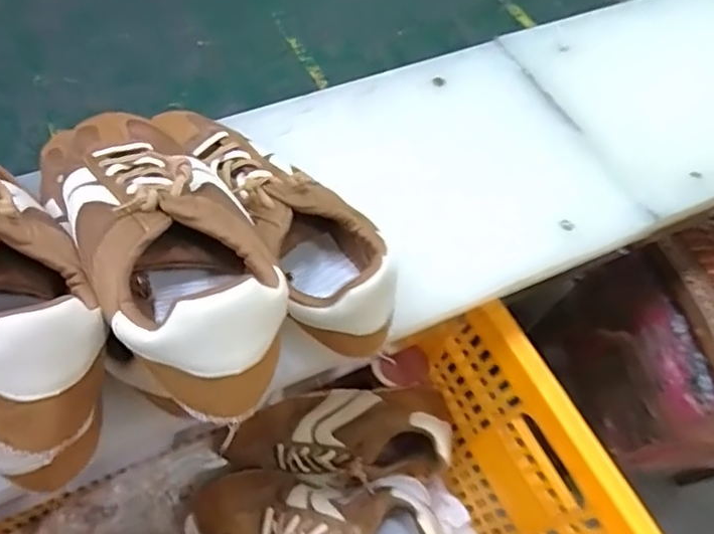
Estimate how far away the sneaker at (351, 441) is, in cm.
70.7
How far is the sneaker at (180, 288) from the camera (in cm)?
39.2
